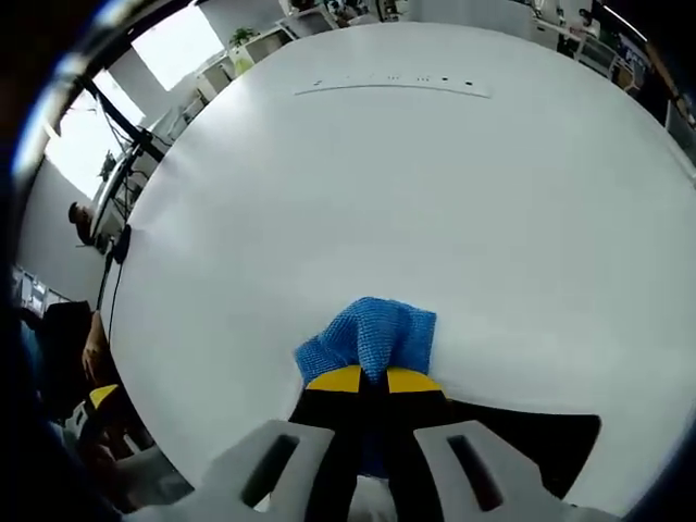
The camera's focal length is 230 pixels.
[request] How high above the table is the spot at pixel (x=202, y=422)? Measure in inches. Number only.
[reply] 0.0
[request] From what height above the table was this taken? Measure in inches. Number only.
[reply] 5.8
